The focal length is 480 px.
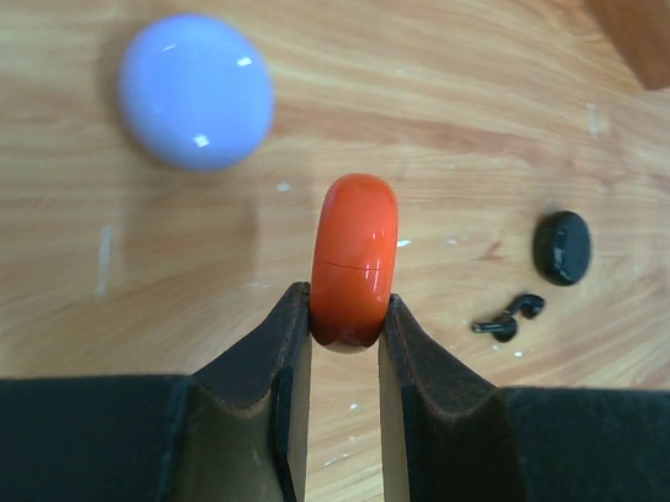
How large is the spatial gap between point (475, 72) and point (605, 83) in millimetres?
169

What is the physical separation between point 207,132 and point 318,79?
68mm

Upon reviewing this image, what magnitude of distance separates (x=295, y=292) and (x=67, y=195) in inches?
2.97

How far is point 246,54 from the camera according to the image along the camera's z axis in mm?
157

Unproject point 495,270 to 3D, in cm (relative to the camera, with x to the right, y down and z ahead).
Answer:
(9.4, 1.2, 28.1)

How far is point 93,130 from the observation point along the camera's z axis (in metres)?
0.15

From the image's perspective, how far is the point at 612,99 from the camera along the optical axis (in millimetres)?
373

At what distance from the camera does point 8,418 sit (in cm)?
3.3

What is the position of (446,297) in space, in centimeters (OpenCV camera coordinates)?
(5.9, 2.5, 25.4)

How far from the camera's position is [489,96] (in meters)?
0.27

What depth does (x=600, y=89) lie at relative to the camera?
35.8cm

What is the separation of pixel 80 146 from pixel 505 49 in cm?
24.0

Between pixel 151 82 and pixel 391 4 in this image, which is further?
pixel 391 4

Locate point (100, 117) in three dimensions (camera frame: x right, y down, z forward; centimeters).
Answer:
(-7.3, -4.2, 15.1)

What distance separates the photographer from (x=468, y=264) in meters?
0.27

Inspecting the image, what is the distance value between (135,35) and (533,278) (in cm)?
26.0

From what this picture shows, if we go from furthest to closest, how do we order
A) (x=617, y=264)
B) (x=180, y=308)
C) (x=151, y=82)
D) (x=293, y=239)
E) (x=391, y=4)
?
(x=617, y=264)
(x=391, y=4)
(x=293, y=239)
(x=180, y=308)
(x=151, y=82)

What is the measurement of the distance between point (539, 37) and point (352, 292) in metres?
0.27

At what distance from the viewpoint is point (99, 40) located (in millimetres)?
149

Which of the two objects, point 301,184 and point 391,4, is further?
point 391,4

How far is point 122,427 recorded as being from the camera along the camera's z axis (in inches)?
1.35

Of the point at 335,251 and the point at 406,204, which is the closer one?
the point at 335,251

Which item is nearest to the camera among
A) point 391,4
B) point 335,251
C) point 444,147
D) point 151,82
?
point 335,251
